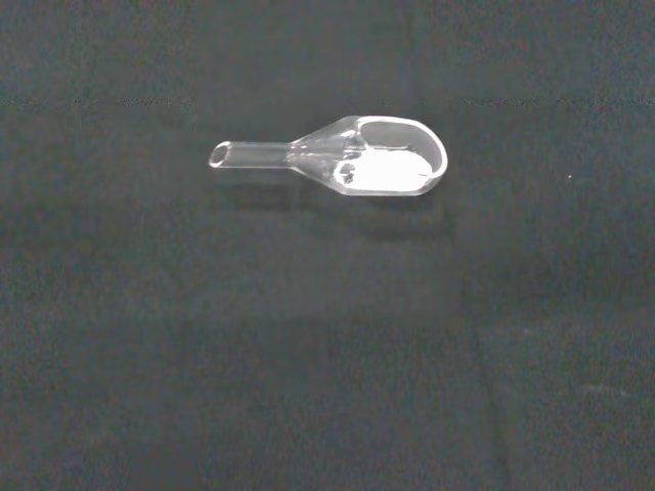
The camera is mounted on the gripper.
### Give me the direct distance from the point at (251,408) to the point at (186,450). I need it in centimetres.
roughly 2.7 cm

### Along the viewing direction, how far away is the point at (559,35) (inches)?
The point at (559,35) sits about 14.3 in away.

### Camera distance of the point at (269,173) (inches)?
Around 11.5 in.

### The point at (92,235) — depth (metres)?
Its depth is about 0.265 m.

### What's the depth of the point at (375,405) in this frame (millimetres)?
About 241 mm.

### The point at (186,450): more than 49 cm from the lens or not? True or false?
False.

